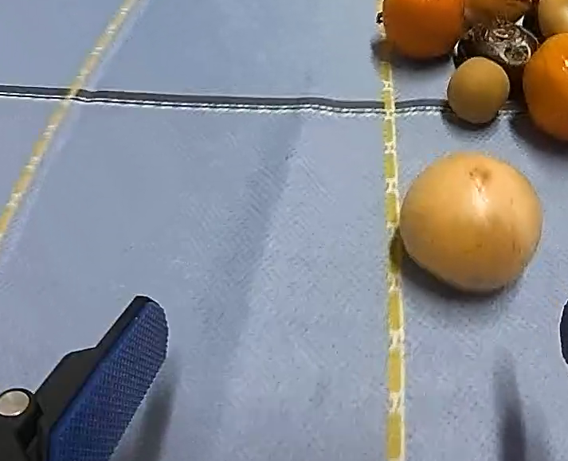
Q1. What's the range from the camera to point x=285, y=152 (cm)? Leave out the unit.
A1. 19.7

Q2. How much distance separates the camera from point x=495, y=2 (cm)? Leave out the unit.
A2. 21.0

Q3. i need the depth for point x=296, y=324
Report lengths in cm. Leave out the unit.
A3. 15.5

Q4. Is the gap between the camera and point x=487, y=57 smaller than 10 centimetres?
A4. No

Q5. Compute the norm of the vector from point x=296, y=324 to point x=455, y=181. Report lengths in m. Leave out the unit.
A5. 0.066

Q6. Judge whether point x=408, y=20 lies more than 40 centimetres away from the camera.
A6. No

